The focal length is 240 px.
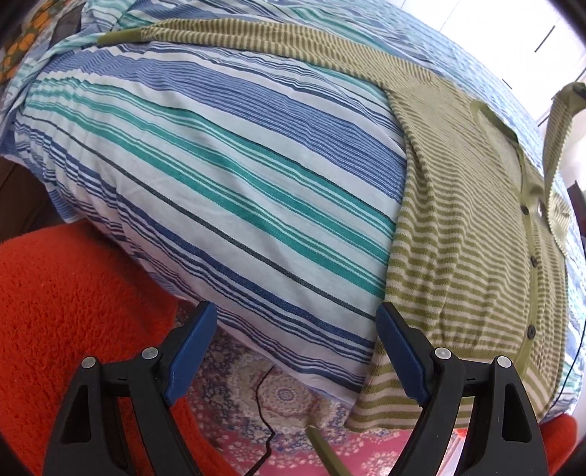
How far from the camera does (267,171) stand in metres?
0.14

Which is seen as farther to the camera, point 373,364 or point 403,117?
point 403,117

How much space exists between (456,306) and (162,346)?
0.18 meters

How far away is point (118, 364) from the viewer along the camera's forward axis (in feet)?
0.20

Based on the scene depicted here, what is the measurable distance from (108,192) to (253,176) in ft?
0.34

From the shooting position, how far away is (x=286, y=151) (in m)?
0.15

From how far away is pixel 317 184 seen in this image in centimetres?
14.4

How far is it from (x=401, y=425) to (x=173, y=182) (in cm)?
24.0

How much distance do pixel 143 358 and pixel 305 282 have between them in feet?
0.29

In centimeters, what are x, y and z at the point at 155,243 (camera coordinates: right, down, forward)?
(-8.4, 0.3, 12.8)

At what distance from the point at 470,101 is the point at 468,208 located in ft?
1.18

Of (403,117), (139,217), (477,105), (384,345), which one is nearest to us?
(384,345)

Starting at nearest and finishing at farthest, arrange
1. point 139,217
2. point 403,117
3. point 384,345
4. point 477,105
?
point 384,345 → point 139,217 → point 403,117 → point 477,105

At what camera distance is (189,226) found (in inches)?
4.88

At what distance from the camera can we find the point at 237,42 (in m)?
0.21

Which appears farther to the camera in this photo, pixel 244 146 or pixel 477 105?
pixel 477 105

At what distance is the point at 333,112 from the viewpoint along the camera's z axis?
0.18m

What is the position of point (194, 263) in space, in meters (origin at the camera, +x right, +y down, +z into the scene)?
(-0.056, 0.015, 0.126)

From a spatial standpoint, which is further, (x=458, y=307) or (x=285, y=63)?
(x=285, y=63)

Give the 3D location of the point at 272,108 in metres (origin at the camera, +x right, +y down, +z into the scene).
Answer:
(-0.016, -0.100, 0.162)

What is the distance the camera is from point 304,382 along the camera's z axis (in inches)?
5.81

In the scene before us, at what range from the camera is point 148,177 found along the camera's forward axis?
0.12m

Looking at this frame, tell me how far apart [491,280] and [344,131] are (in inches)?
7.09
